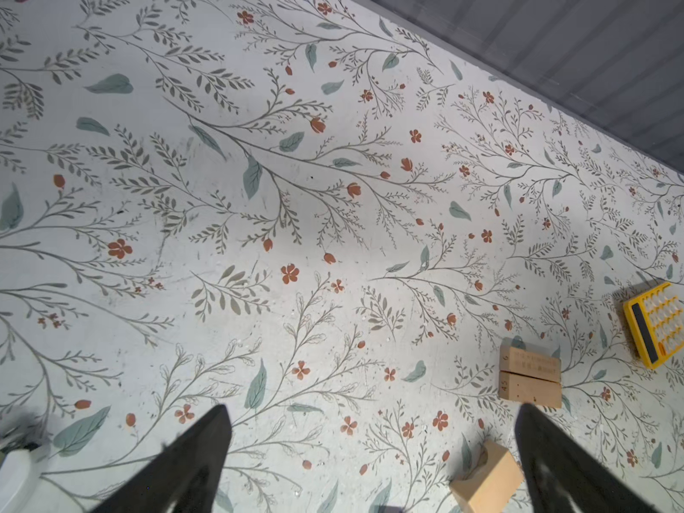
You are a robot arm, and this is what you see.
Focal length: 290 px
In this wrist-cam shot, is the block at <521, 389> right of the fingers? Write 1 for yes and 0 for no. 1
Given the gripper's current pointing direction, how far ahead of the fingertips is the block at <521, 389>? Around 0.151 meters.
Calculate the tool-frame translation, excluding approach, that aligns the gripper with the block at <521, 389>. 0.161 meters to the right and 0.167 meters down.
